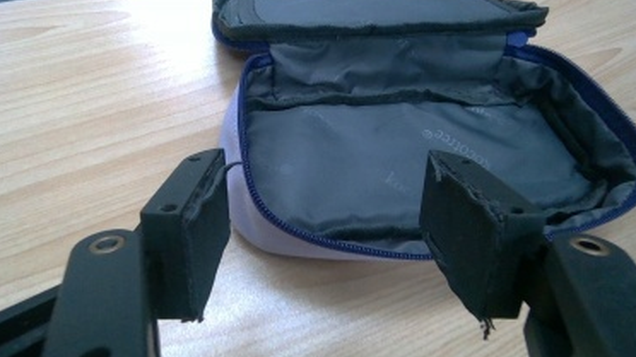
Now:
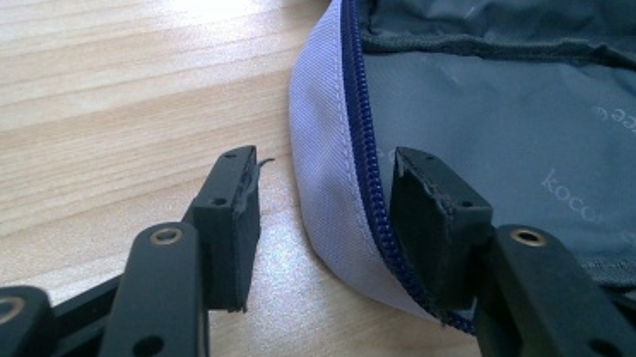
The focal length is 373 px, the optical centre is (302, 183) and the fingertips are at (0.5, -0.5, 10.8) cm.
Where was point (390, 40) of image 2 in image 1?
[284, 100]
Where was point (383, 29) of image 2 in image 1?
[283, 94]
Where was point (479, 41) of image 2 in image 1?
[344, 95]
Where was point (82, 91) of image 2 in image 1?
[88, 152]
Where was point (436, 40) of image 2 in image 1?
[315, 97]
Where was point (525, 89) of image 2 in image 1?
[378, 123]
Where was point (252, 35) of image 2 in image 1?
[196, 104]
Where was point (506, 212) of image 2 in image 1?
[363, 203]
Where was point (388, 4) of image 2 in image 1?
[284, 79]
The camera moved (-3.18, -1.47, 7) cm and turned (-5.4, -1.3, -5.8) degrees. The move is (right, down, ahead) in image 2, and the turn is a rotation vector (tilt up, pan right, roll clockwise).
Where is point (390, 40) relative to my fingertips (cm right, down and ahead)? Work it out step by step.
In image 1: (284, 100)
Lens distortion: small
With the camera's turn undone = (284, 100) rotated by (5.4, 1.3, 5.8) degrees = (303, 61)
Shift in x = 303 - 390 = -87 px
Pixels from centre = 303 - 302 = 1 px
Depth = (focal length × move right - pixels from centre × move ahead) / shift = (373 × (-3.18) - 1 × 7) / (-87) = (-1186.14 - 7) / (-87) = -1193.14 / (-87) = 13.7 cm
Right of the camera = (x - centre x) × depth / focal length = (390 - 302) × 13.7 / 373 = 3.2 cm
Down from the camera = (y - centre y) × depth / focal length = (40 - 183) × 13.7 / 373 = -5.3 cm
From the fingertips = (right, down, depth) - fingertips = (3.2, -5.3, 13.7) - (0.5, -0.5, 10.8) = (2.7, -4.8, 2.9) cm
Would closing now pinch that exact spot? no
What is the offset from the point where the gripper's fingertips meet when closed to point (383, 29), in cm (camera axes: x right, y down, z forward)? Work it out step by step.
In image 1: (283, 94)
Lens distortion: small
With the camera's turn undone = (283, 94) rotated by (5.4, 1.3, 5.8) degrees = (302, 55)
Shift in x = 302 - 383 = -81 px
Pixels from centre = 302 - 302 = 0 px
Depth = (focal length × move right - pixels from centre × move ahead) / shift = (373 × (-3.18) - 0 × 7) / (-81) = (-1186.14 - 0) / (-81) = -1186.14 / (-81) = 14.6 cm
Right of the camera = (x - centre x) × depth / focal length = (383 - 302) × 14.6 / 373 = 3.2 cm
Down from the camera = (y - centre y) × depth / focal length = (29 - 183) × 14.6 / 373 = -6.0 cm
From the fingertips = (right, down, depth) - fingertips = (3.2, -6.0, 14.6) - (0.5, -0.5, 10.8) = (2.7, -5.5, 3.8) cm
Would closing now pinch that exact spot? no
